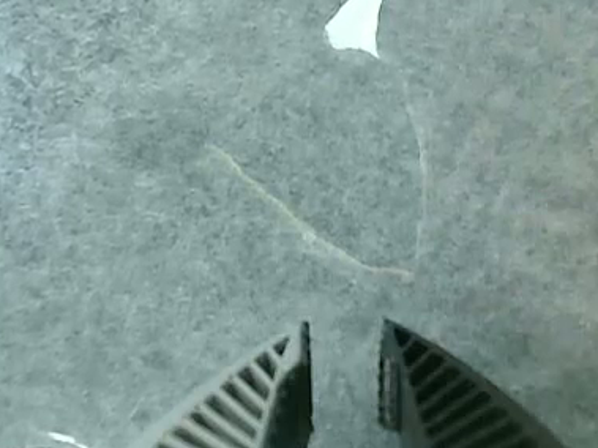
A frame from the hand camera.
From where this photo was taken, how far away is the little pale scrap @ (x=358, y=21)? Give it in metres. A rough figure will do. 0.18 m
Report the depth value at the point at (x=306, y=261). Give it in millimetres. 162 mm
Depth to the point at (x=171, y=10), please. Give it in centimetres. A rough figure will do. 19 cm
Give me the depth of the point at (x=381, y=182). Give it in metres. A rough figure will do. 0.17 m
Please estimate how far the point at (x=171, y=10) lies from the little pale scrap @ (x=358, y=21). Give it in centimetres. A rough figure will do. 5 cm
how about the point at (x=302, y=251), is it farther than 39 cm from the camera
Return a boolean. false
